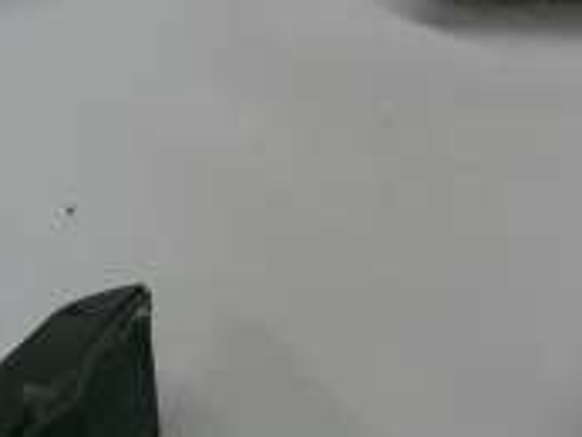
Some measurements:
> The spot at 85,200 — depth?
I'd say 131 mm.
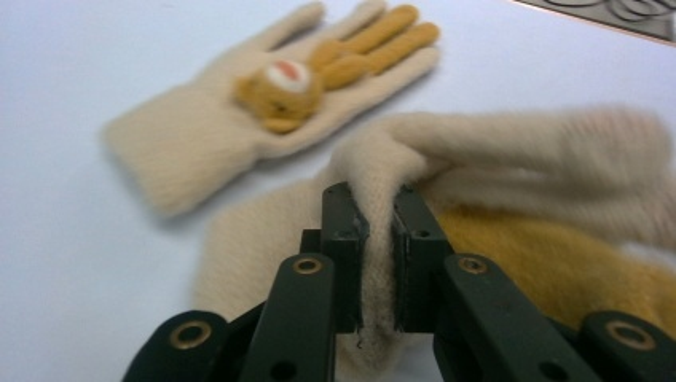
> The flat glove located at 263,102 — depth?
I'd say 170 mm.
